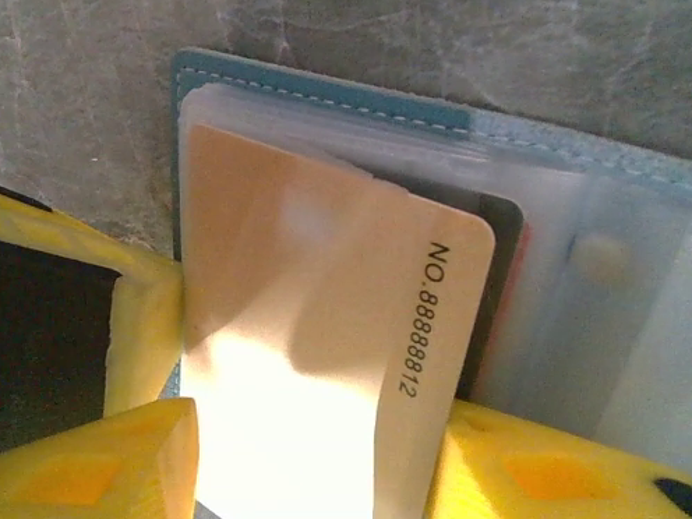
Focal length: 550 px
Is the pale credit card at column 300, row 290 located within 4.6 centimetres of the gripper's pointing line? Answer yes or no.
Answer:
Yes.
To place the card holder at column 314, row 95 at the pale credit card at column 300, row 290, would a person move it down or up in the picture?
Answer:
Down.
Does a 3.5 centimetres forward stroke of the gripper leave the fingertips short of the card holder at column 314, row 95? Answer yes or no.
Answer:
No.
